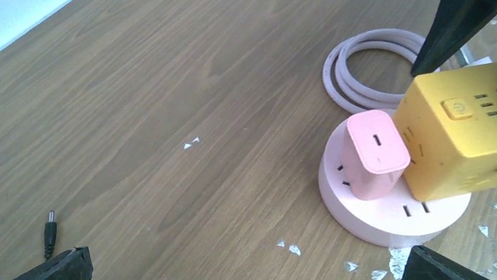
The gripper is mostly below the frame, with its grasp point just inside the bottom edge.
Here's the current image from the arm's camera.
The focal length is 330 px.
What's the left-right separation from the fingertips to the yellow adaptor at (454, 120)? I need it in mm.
Looks like 114 mm right.
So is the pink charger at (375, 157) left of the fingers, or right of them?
I'd say right.
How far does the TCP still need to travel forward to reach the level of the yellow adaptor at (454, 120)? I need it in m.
Looks like 0.097 m.
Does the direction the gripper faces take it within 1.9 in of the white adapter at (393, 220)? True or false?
False.
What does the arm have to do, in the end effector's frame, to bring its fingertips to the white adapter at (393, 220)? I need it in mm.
Move the gripper 97 mm right, 62 mm down and 103 mm forward.
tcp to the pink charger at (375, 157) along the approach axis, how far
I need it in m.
About 0.099 m, forward only.
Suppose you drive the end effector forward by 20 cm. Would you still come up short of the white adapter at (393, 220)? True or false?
False.
